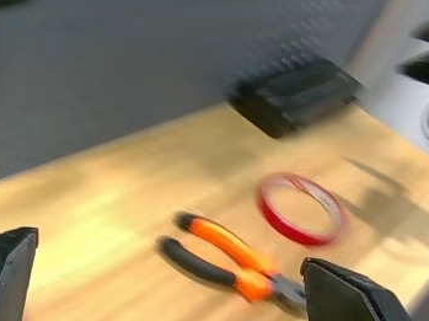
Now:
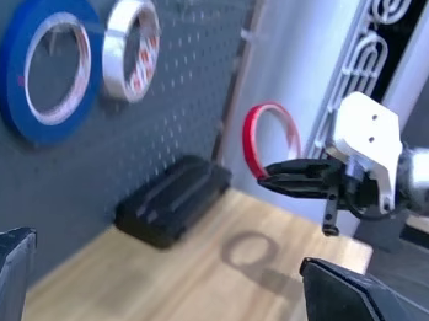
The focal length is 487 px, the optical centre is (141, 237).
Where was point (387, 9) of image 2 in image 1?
out of view
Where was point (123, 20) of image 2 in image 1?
out of view
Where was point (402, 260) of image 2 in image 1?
out of view
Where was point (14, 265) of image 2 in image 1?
on the gripper
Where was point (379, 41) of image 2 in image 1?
out of view
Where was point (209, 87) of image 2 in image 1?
out of view
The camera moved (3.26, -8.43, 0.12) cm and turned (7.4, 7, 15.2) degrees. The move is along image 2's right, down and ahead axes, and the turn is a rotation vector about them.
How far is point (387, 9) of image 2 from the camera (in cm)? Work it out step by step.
Same point in image 1: out of view, so can't triangulate
Depth ≈ 83.2 cm
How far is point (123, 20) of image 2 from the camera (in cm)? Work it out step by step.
Same point in image 1: out of view, so can't triangulate
Depth ≈ 40.6 cm
